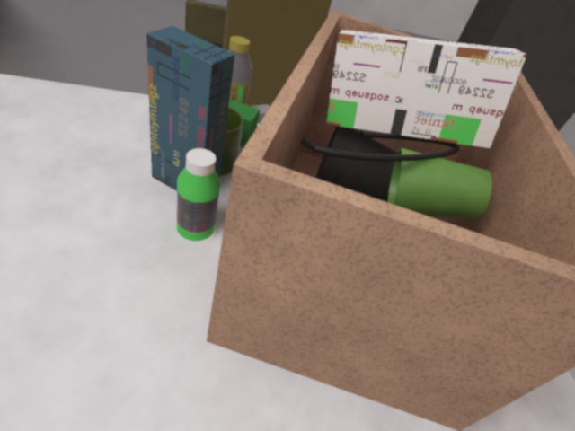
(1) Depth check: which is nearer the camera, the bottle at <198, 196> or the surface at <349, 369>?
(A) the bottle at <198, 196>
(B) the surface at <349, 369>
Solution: B
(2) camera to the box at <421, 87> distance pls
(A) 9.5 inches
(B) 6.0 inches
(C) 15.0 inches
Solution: C
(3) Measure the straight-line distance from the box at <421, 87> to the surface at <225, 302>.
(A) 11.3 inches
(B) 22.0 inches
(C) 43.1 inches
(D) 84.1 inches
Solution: A
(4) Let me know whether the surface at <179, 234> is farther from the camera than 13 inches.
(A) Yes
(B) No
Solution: A
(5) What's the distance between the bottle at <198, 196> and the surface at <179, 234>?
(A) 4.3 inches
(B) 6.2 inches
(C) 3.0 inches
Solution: C
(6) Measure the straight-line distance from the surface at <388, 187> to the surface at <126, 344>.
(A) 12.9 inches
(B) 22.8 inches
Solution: A
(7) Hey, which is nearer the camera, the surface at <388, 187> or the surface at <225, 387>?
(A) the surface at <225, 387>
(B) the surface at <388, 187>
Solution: A
